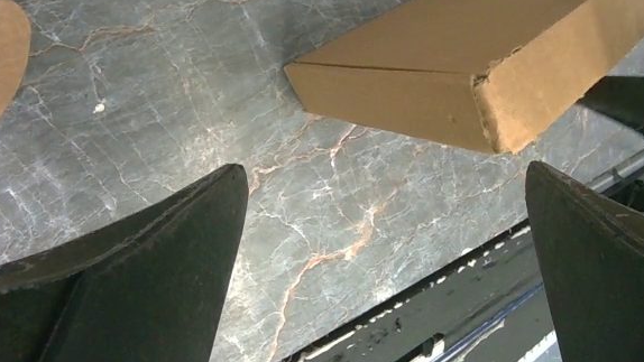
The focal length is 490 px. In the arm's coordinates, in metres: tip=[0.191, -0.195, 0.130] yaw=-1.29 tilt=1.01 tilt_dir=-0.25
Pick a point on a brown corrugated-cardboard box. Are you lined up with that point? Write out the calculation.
Brown corrugated-cardboard box: pixel (460, 72)
Spot straight below the gripper: (233, 139)
Gap right in the image ≈ 0.035 m
Gap up in the image ≈ 0.032 m
Image right, in the arm's axes = (cos(yaw), sin(yaw)) = (cos(-1.29), sin(-1.29)) = (0.277, -0.961)
Image up, in the arm's axes = (-sin(yaw), cos(yaw)) = (0.961, 0.277)
Move = gap right × image right + gap up × image up = 0.035 × (0.277, -0.961) + 0.032 × (0.961, 0.277) = (0.040, -0.025) m
Goal = tip + move = (0.191, -0.195) + (0.040, -0.025) = (0.231, -0.220) m
Distance to move = √(0.040² + (-0.025)²) = 0.047 m
Lined up (within 0.02 m)? 0.047 ≥ 0.02, so no
